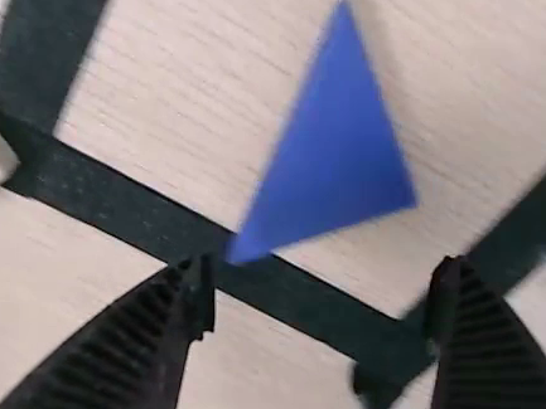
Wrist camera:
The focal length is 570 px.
For this image, determine the depth of point (44, 376). 3.5 inches.
For this image, determine the depth of point (214, 374). 6.8 inches.
For this image, determine the depth of point (517, 373). 3.6 inches.
For this image, determine the depth of point (373, 136). 4.9 inches.
